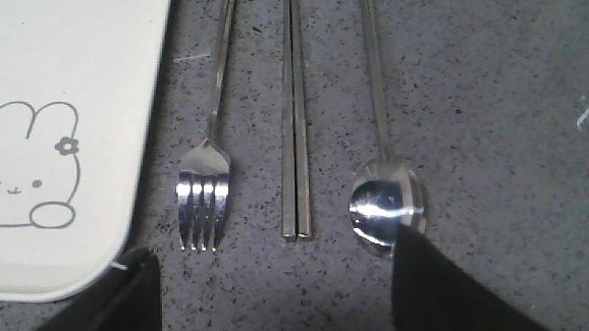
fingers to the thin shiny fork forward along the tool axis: 12.0 cm
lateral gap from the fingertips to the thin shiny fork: left: 3.7 cm
